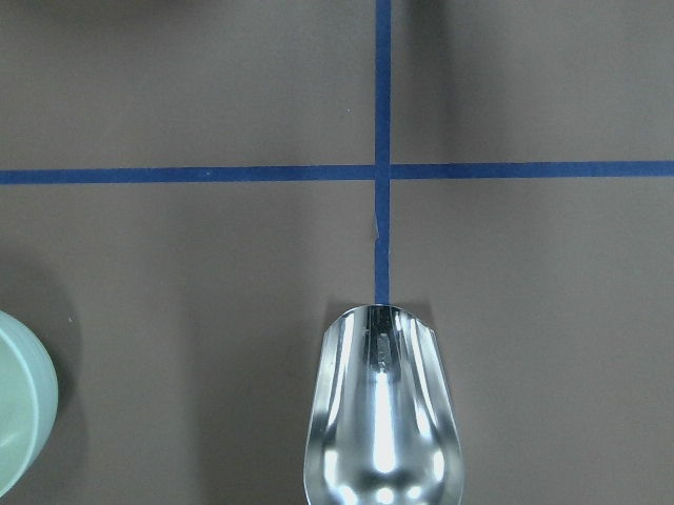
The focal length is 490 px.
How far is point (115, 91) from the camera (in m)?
0.34
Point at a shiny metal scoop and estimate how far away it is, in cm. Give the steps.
Pixel: (384, 422)
Opposite edges: (312, 405), (450, 405)
Size in the image = 450 - 312 = 138 px
Actual size ≈ 9.0 cm
Distance = focal length * actual size / size in the image = 490 * 9.0 / 138 = 32.0 cm
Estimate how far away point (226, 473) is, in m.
0.35
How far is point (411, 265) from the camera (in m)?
0.33
